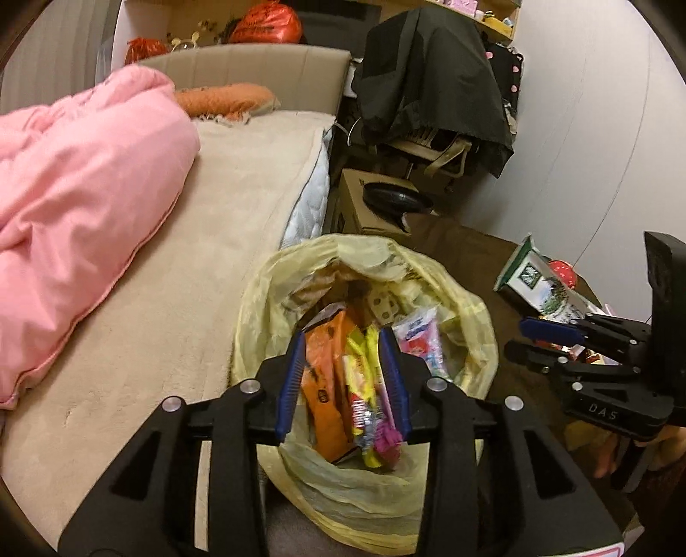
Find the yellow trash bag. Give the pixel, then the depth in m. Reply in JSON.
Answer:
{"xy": [466, 325], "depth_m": 0.240}

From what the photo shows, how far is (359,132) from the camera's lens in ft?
3.60

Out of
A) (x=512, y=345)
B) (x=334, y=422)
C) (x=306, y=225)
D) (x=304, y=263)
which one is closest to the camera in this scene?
(x=512, y=345)

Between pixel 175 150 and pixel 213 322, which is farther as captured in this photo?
pixel 175 150

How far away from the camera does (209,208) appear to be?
30.6 cm

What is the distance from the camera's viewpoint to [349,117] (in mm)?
1116

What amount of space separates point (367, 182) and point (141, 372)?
0.89 m

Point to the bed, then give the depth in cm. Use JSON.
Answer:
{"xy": [240, 223], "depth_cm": 29.5}

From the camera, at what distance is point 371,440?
167mm

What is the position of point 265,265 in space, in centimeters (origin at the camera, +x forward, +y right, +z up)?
(21.5, -6.2, 0.7)

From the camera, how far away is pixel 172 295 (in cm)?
19.6

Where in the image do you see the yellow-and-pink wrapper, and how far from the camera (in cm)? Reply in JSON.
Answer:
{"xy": [364, 397], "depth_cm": 18.7}

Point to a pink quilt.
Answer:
(76, 198)

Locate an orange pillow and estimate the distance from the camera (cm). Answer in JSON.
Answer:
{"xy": [223, 99], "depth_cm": 72.5}

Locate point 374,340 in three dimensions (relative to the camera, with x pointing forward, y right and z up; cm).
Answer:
(23.2, 3.1, -6.0)

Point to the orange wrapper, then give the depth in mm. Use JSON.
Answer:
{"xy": [326, 386], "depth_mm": 201}

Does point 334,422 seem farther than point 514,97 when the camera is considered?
No

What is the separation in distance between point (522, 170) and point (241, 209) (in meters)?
1.34

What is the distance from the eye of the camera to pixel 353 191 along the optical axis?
2.900 ft

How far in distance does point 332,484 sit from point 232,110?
99.4cm

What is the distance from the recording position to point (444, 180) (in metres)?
1.17

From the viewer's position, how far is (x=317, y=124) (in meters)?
0.81

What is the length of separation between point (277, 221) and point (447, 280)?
21.0 centimetres
